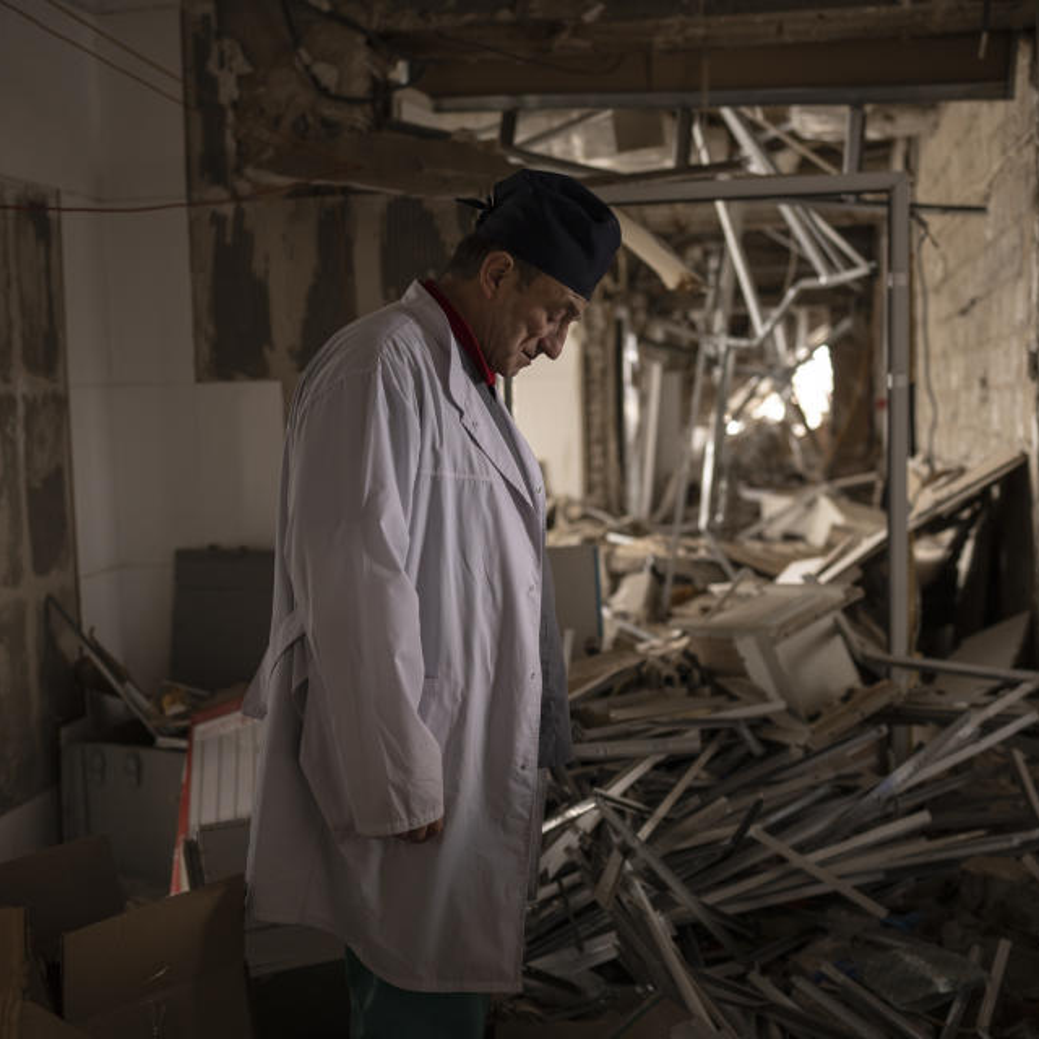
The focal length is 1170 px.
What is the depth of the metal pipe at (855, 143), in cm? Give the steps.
Endpoints: (857, 104), (851, 173)
True size ≈ 27.8 cm
Size in the image = √((857 - 851)² + (173 - 104)²) = 69 px
Depth = focal length × true size / size in the image = 1170 × 27.8 / 69 = 471.4 cm
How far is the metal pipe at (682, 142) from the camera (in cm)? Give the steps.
Endpoints: (686, 106), (682, 169)
True size ≈ 23.7 cm
Size in the image = √((686 - 682)² + (169 - 106)²) = 63 px
Depth = focal length × true size / size in the image = 1170 × 23.7 / 63 = 440.1 cm
